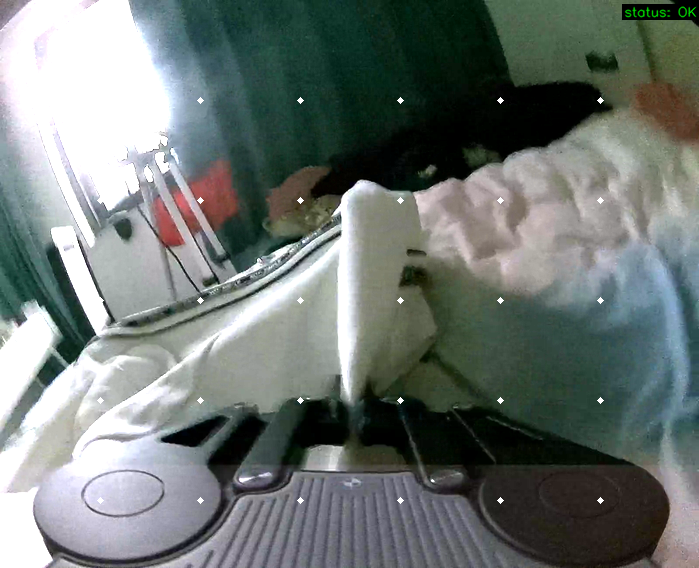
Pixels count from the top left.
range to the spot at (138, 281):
1.32 metres.
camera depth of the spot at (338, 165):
1.16 metres.
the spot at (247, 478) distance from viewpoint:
0.06 metres.
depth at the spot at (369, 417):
0.09 metres.
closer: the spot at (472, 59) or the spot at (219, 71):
The spot at (219, 71).
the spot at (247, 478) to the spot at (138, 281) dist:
1.64 metres.
